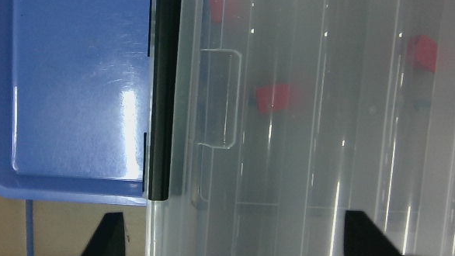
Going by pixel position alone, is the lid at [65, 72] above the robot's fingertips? Yes
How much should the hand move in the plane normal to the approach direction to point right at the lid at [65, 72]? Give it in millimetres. Left 203 mm, then up 42 mm
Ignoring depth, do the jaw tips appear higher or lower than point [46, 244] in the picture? Higher
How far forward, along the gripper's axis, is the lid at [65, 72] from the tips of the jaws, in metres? 0.323 m
